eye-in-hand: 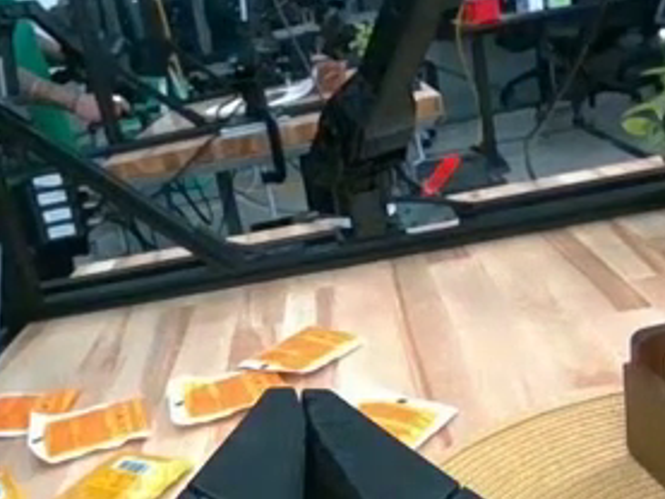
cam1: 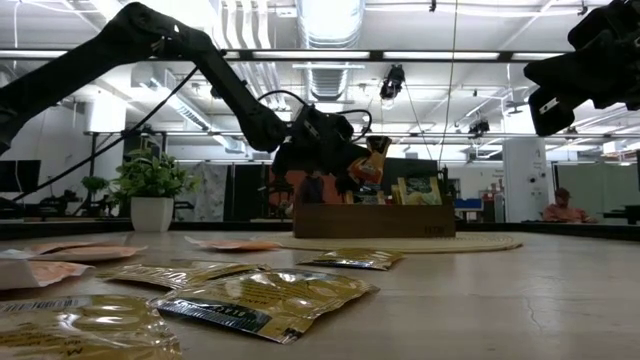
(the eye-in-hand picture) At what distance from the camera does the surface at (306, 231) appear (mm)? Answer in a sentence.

It's roughly 827 millimeters from the lens.

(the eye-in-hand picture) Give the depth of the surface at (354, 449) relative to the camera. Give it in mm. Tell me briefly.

Approximately 84 millimeters.

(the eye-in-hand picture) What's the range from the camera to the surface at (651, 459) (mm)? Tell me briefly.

Approximately 379 millimeters.

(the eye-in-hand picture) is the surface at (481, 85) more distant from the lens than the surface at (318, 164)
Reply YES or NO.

YES

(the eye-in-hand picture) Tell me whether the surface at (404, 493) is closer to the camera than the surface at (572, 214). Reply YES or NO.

YES

